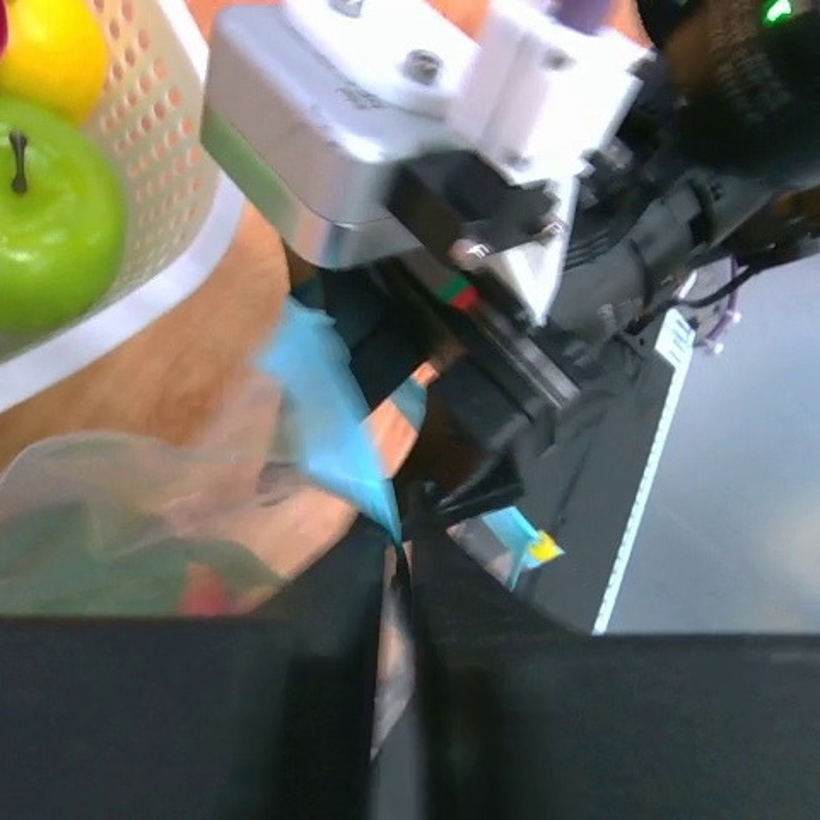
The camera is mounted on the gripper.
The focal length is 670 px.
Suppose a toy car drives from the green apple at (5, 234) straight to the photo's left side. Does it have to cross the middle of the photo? no
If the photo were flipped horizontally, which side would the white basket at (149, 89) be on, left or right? right
